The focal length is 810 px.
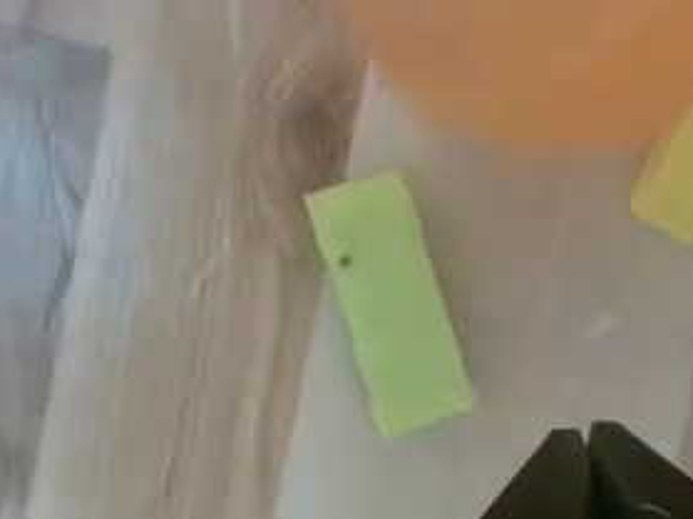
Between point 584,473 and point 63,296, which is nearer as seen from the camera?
point 584,473

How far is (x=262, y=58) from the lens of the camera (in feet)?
0.528

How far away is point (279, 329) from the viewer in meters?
0.163

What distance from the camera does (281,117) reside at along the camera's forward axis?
162 mm

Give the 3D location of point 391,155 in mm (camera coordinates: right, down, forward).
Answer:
(10, -21, 164)

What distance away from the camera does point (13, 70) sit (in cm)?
15.6

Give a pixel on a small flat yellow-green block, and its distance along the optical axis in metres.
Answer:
(388, 306), 0.163 metres

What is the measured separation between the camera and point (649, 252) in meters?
0.172

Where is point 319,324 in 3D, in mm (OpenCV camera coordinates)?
(-5, 13, 164)

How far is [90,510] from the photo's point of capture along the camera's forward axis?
161 mm

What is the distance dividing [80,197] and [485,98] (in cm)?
7.9

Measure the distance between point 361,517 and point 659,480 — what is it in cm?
9.8

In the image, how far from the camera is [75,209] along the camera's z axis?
158 millimetres

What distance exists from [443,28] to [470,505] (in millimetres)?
100

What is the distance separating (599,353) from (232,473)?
8.1cm

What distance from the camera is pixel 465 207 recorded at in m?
0.167

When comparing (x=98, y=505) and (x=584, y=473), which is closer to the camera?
(x=584, y=473)
